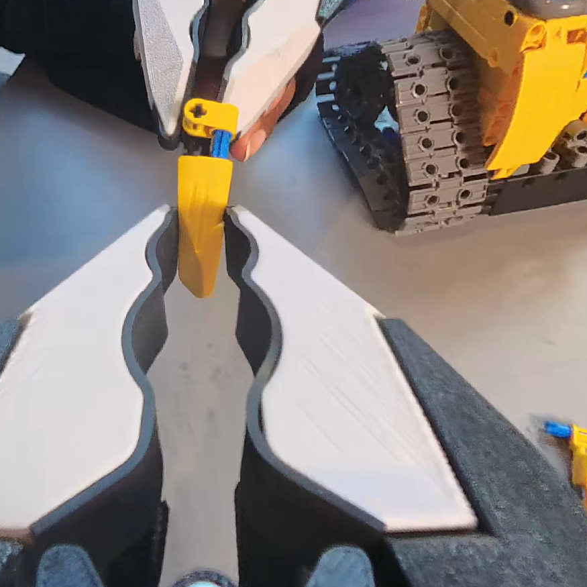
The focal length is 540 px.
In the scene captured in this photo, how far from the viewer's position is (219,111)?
0.146 meters

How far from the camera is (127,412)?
75 millimetres

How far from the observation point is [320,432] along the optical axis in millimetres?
77

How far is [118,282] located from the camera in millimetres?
99

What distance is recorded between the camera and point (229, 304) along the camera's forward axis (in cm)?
25.2

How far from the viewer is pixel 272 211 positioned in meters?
0.290

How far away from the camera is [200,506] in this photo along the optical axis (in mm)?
198
